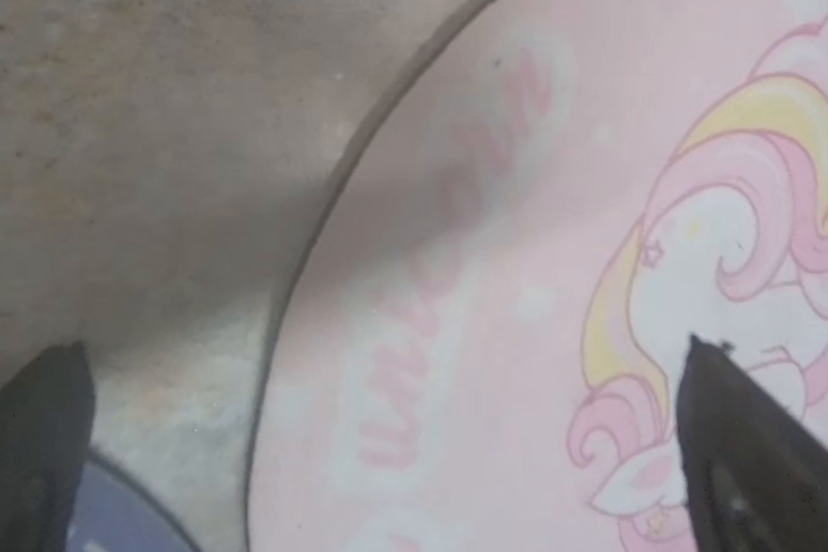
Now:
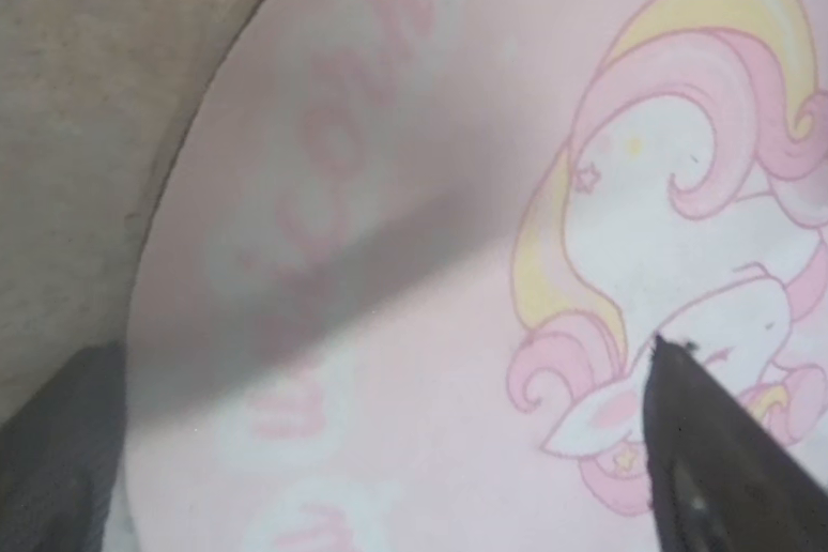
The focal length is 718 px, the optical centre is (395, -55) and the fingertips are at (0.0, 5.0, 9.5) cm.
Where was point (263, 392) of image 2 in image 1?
[371, 419]
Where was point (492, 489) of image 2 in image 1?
[544, 537]
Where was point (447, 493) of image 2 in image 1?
[507, 537]
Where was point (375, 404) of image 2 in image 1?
[459, 443]
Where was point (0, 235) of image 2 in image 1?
[223, 257]
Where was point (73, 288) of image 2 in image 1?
[267, 308]
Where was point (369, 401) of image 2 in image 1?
[454, 439]
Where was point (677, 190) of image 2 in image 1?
[723, 273]
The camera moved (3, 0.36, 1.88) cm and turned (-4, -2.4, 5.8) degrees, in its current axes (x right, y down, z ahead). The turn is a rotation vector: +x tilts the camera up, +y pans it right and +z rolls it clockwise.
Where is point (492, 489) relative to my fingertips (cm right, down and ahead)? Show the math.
In image 1: (544, 537)
Lens distortion: small
With the camera's turn undone = (544, 537) rotated by (4, 2.4, -5.8) degrees = (621, 445)
Shift in x = 621 − 492 = 129 px
Pixels from centre = 621 − 395 = 226 px
Depth = (focal length × move right − pixels from centre × move ahead) / shift = (718 × 3 − 226 × 1.88) / 129 = (2154 − 424.88) / 129 = 1729.12 / 129 = 13.4 cm
Right of the camera ≈ 1.8 cm
Down from the camera ≈ 9.5 cm
From the fingertips = (right, down, depth) − fingertips = (1.8, 9.5, 13.4) − (0.0, 5.0, 9.5) = (1.8, 4.5, 3.9) cm
Between the fingers? no
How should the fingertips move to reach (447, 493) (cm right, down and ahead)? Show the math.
In image 1: (507, 537)
Lens distortion: small
With the camera's turn undone = (507, 537) rotated by (4, 2.4, -5.8) degrees = (586, 447)
Shift in x = 586 − 447 = 139 px
Pixels from centre = 586 − 395 = 191 px
Depth = (focal length × move right − pixels from centre × move ahead) / shift = (718 × 3 − 191 × 1.88) / 139 = (2154 − 359.08) / 139 = 1794.92 / 139 = 12.9 cm
Right of the camera ≈ 1.0 cm
Down from the camera ≈ 9.2 cm
From the fingertips = (right, down, depth) − fingertips = (1.0, 9.2, 12.9) − (0.0, 5.0, 9.5) = (1.0, 4.2, 3.4) cm
Between the fingers? no
